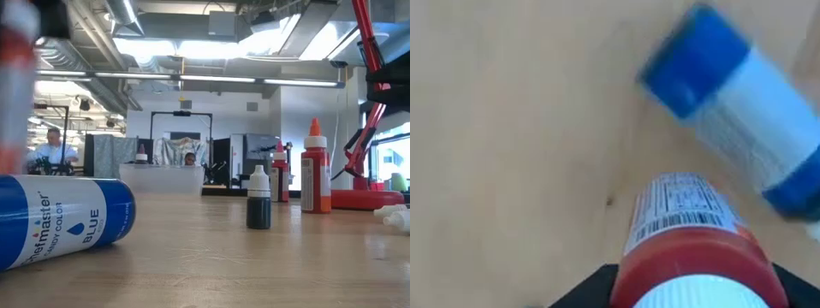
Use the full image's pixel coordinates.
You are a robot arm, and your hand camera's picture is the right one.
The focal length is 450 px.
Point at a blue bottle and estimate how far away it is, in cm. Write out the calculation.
Pixel: (768, 138)
Edge pixels: (749, 185), (817, 112)
Size in the image = sqrt((817 - 749)^2 + (185 - 112)^2) = 100 px
Real size: about 3.2 cm
Distance = focal length * real size / size in the image = 450 * 3.2 / 100 = 14.4 cm
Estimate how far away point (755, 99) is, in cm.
13.8
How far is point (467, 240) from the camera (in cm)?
18.5
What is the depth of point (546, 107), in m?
0.172
